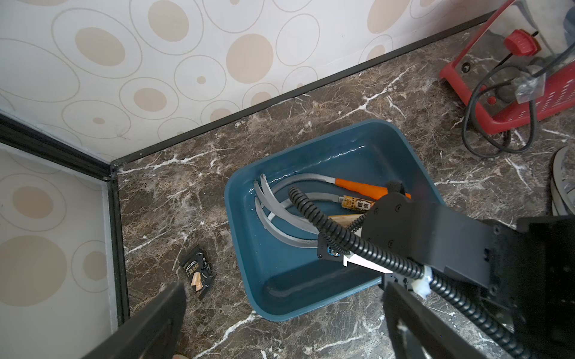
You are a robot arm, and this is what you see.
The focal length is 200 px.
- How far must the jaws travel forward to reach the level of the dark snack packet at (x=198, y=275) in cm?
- 19.6 cm.
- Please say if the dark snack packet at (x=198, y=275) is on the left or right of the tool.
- Left.
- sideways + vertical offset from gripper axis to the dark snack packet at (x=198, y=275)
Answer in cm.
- Left 16.2 cm, then down 23.1 cm.
